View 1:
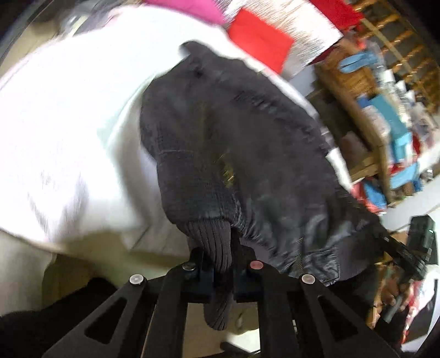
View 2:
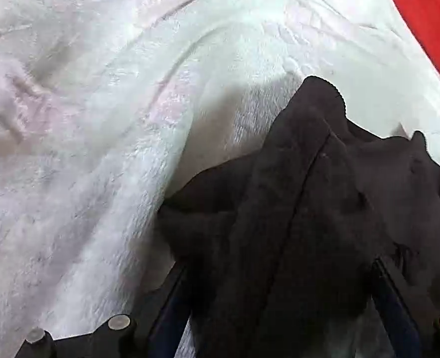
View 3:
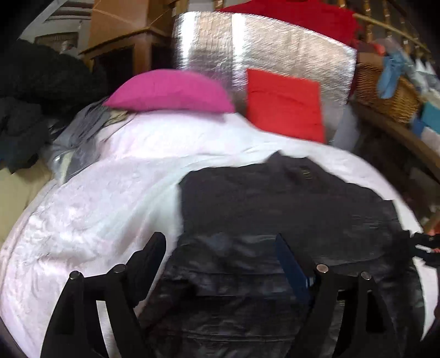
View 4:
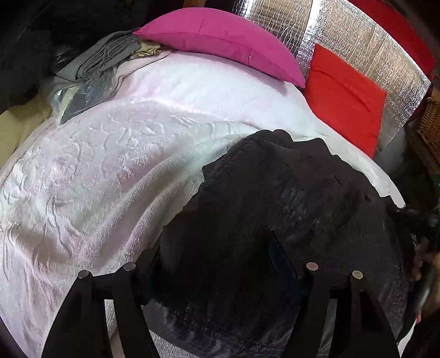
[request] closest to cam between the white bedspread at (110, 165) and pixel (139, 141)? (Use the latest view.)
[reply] the white bedspread at (110, 165)
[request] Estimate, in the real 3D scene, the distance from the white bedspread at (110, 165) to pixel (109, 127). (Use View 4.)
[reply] roughly 0.116 metres
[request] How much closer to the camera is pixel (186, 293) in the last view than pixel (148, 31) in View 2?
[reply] 0.095 metres
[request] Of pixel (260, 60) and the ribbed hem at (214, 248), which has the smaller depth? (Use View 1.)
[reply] the ribbed hem at (214, 248)
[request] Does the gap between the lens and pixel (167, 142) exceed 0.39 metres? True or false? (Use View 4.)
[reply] false
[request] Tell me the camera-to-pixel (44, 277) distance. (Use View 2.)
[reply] roughly 0.119 metres
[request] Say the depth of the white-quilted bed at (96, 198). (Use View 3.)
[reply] roughly 0.298 metres
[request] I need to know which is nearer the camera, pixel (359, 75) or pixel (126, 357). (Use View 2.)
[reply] pixel (126, 357)
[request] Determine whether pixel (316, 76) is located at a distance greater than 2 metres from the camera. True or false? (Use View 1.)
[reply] false
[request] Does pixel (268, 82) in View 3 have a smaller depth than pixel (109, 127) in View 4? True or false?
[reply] false
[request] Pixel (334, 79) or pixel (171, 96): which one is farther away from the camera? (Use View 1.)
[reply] pixel (334, 79)
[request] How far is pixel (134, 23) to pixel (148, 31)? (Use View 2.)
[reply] roughly 0.012 metres
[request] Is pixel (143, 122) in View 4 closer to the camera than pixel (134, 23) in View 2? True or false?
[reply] false
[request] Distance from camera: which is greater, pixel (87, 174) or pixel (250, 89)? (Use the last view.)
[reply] pixel (250, 89)
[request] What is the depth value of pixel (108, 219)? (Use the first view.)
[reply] roughly 0.133 metres
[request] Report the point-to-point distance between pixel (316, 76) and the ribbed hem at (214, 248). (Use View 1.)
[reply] roughly 1.432 metres
